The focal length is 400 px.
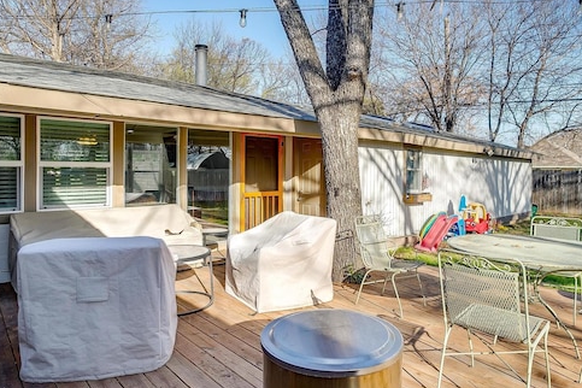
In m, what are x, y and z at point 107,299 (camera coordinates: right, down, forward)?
(-1.21, 0.70, 2.71)

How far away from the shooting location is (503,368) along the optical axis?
290 centimetres

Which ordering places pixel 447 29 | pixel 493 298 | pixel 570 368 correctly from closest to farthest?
pixel 493 298
pixel 570 368
pixel 447 29

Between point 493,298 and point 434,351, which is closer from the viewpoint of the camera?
point 493,298

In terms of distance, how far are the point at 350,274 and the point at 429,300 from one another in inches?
43.8

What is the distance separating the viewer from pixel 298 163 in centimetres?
703

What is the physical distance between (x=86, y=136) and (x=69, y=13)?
9.59 metres

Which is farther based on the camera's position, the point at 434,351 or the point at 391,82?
the point at 391,82

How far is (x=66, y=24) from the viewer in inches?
485

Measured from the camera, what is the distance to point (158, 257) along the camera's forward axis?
277 cm

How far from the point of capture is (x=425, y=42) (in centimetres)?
1565

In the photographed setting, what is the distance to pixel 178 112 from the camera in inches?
179

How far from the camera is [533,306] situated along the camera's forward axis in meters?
4.19

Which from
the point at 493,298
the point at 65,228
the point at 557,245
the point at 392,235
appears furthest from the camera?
the point at 392,235

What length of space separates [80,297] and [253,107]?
386 cm

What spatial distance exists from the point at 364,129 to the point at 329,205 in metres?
1.83

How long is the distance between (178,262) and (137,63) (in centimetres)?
1271

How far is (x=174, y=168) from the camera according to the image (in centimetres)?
594

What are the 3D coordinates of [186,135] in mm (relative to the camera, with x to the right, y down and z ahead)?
(-1552, -874, 5916)

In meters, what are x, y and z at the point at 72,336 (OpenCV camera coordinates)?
(-1.43, 0.94, 2.70)

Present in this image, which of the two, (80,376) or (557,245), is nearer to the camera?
(80,376)

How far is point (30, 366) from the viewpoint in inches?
106

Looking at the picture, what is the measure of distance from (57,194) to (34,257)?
2.90m
